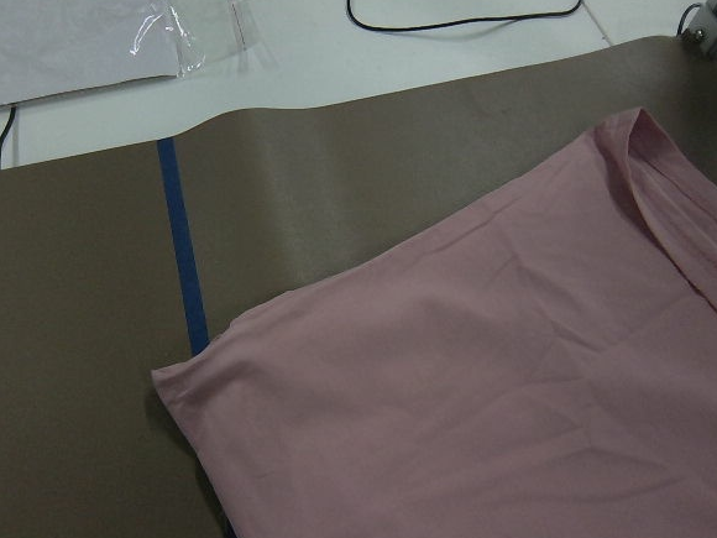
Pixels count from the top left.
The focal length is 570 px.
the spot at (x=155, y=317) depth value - 31 cm
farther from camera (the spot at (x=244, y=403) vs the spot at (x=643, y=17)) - the spot at (x=643, y=17)
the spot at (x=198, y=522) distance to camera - 26 cm
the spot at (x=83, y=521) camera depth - 26 cm
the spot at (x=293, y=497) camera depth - 27 cm
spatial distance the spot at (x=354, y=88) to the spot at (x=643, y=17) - 30 cm
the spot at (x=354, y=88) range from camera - 53 cm
